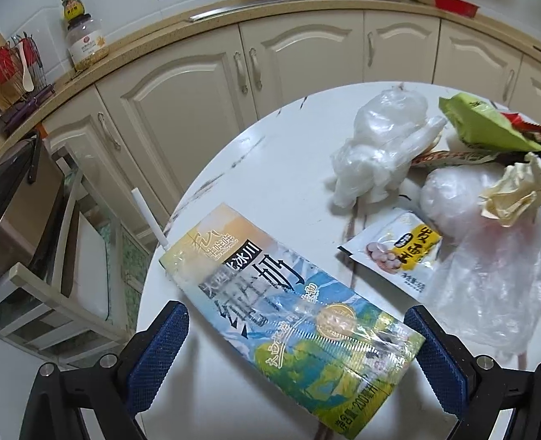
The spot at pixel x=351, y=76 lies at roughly 865mm from the camera.
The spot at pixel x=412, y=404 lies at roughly 110mm from the camera.
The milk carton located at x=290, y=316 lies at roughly 108mm from the camera.
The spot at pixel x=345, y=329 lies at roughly 96mm from the camera.
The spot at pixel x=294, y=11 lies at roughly 633mm from the camera.
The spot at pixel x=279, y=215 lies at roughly 217mm from the camera.
